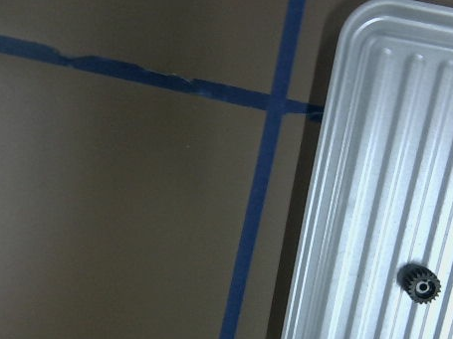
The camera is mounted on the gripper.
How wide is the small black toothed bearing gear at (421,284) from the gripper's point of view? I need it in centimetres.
My estimate is 2.4 cm.

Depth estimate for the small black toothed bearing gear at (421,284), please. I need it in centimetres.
Roughly 30.3 cm from the viewpoint.

